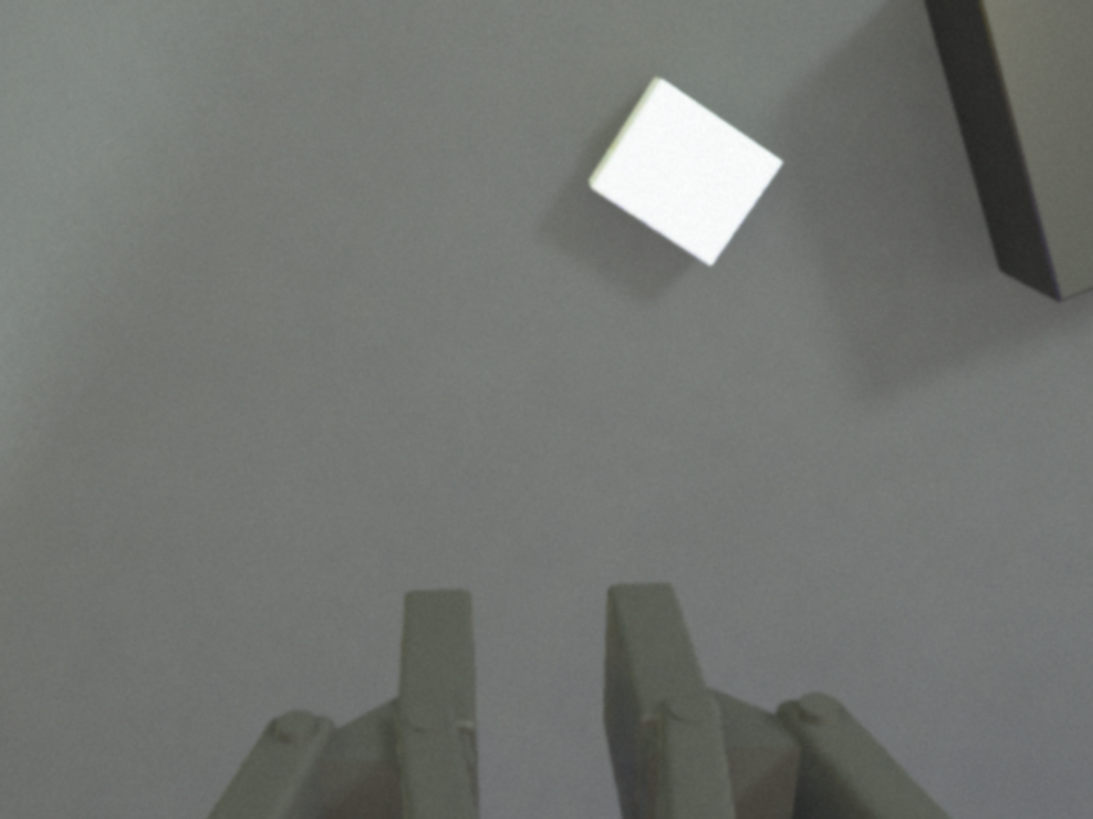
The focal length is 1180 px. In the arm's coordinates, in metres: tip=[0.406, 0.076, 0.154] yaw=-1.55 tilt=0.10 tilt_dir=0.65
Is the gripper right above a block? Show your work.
Block: pixel (683, 171)
Spot straight below the gripper: (533, 329)
Error right in the image ≈ 0.041 m
Error up in the image ≈ 0.047 m
Image right, in the arm's axes = (cos(yaw), sin(yaw)) = (cos(-1.55), sin(-1.55)) = (0.021, -1.000)
Image up, in the arm's axes = (-sin(yaw), cos(yaw)) = (1.000, 0.021)
Move = error right · image right + error up · image up = 0.041 · (0.021, -1.000) + 0.047 · (1.000, 0.021) = (0.048, -0.040) m
New position = tip + move = (0.406, 0.076) + (0.048, -0.040) = (0.454, 0.036) m
Length of the move = √(0.048² + (-0.040)²) = 0.062 m
Lined up (within 0.02 m)? 0.062 ≥ 0.02, so no
